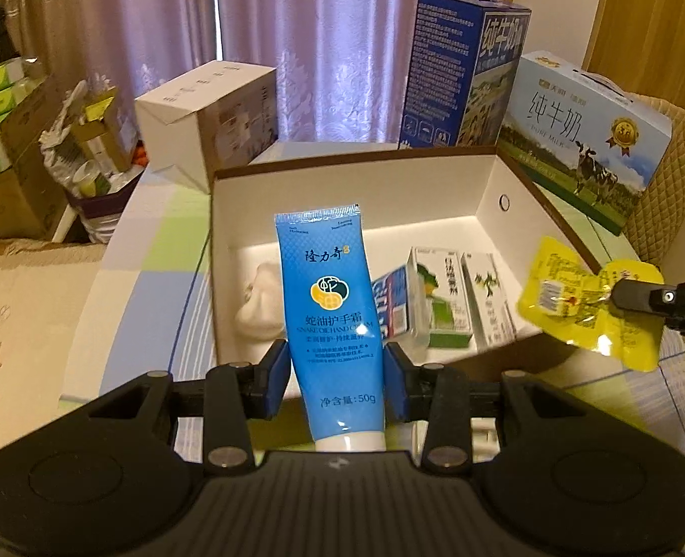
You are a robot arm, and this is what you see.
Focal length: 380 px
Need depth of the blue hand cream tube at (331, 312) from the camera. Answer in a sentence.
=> In this image, the depth of the blue hand cream tube at (331, 312) is roughly 16.4 cm.
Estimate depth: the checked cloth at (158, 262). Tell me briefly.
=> The depth of the checked cloth at (158, 262) is 42.7 cm.
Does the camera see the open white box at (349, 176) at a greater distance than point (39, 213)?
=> no
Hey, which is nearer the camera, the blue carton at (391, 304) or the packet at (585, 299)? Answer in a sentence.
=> Weighing the blue carton at (391, 304) against the packet at (585, 299) for camera distance, the nearer is the packet.
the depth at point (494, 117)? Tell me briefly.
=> The distance from the camera to point (494, 117) is 56.7 cm.
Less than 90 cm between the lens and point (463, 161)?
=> yes
